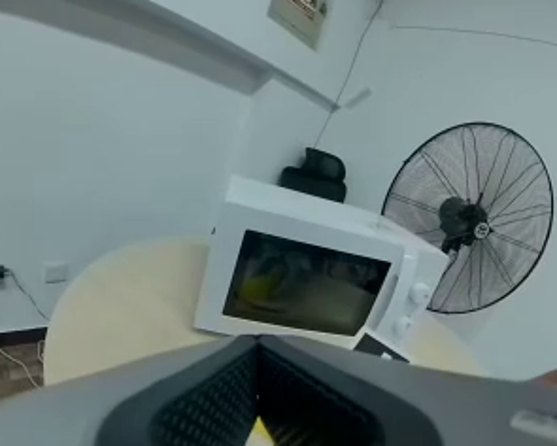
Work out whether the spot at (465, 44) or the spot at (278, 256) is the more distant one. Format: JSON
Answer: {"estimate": "spot at (465, 44)"}
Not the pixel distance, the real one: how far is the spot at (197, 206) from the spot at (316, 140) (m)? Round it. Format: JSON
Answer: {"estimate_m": 0.89}
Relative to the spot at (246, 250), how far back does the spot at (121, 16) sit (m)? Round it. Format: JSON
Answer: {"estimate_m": 0.34}
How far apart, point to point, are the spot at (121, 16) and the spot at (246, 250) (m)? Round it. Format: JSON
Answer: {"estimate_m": 1.02}
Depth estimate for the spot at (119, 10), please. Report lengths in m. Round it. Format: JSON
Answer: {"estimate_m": 0.78}
